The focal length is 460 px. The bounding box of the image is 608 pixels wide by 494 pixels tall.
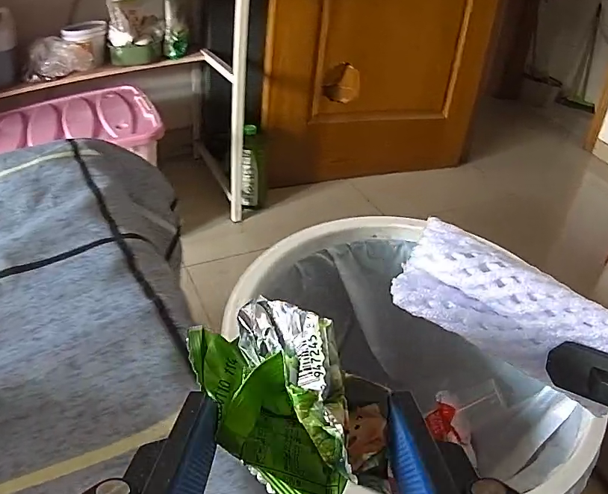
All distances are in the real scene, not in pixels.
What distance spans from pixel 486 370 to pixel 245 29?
2.835 ft

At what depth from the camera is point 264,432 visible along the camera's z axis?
10.6 cm

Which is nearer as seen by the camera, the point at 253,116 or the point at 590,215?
the point at 253,116

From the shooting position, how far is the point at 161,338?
0.774 feet

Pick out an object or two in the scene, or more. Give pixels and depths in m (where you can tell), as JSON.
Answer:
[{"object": "grey checked tablecloth", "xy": [47, 299], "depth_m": 0.250}, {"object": "white trash bin", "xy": [286, 254], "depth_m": 0.310}, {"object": "crumpled green snack wrapper", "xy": [286, 396], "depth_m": 0.108}, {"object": "foam net", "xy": [510, 299]}]

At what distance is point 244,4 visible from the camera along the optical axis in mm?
886

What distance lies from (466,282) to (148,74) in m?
1.274

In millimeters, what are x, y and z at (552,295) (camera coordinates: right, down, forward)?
(94, 17, 156)

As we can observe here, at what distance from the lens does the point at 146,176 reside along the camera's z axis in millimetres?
499

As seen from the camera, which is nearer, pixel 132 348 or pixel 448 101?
pixel 132 348

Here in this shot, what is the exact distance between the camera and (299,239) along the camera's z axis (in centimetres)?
32.3

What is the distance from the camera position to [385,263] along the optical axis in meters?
0.362

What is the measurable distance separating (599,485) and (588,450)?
2.353 feet

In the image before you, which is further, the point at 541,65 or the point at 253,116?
the point at 541,65

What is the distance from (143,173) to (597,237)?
1558mm

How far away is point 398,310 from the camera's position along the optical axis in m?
0.374

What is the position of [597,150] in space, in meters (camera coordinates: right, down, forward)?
(1.613, -0.566, 2.130)

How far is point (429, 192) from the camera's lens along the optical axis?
148.2cm
